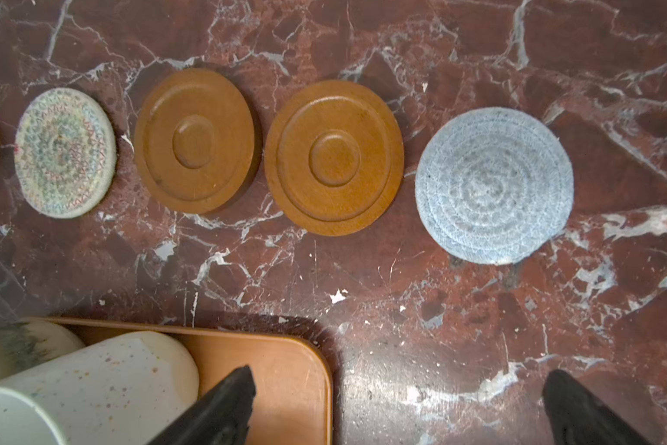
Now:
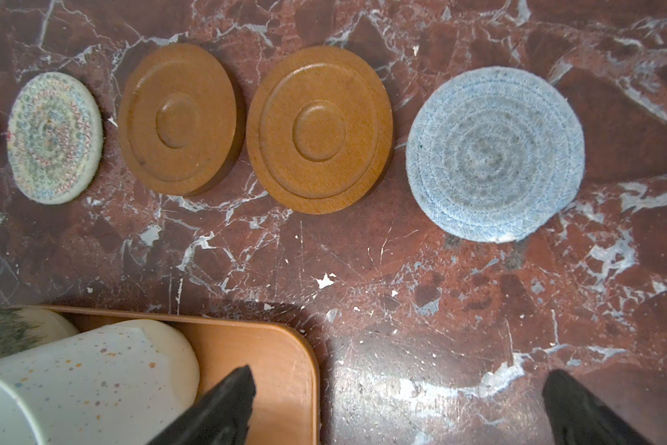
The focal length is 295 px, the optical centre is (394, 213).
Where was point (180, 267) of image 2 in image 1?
[196, 281]
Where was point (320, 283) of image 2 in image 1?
[333, 298]
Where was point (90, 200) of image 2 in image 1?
[103, 215]
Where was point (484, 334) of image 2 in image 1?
[483, 345]
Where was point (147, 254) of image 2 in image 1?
[162, 269]
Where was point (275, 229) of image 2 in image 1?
[290, 247]
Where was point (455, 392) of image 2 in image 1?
[456, 397]
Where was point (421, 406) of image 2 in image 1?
[425, 410]
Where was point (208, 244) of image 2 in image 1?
[223, 260]
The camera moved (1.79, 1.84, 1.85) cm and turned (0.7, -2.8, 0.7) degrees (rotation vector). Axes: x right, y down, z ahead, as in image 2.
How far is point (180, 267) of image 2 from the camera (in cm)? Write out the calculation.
Match in image 1: (196, 281)
Lens distortion: small
With the camera's turn undone = (196, 281) rotated by (-0.7, 2.8, -0.7) degrees = (217, 285)
Shift in x = 217 - 180 = 37 px
Pixels from centre = 217 - 394 = -177 px
Depth = (focal length · move right - pixels from centre · move ahead) / shift = (295 · 1.79 - (-177) · 1.85) / 37 = (528.05 - (-327.45)) / 37 = 855.5 / 37 = 23.1 cm
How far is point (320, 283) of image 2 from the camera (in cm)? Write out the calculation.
Match in image 1: (333, 298)
Lens distortion: small
With the camera's turn undone = (333, 298) rotated by (-0.7, 2.8, -0.7) degrees = (349, 302)
Shift in x = 349 - 320 = 29 px
Pixels from centre = 349 - 394 = -45 px
Depth = (focal length · move right - pixels from centre · move ahead) / shift = (295 · 1.79 - (-45) · 1.85) / 29 = (528.05 - (-83.25)) / 29 = 611.3 / 29 = 21.1 cm
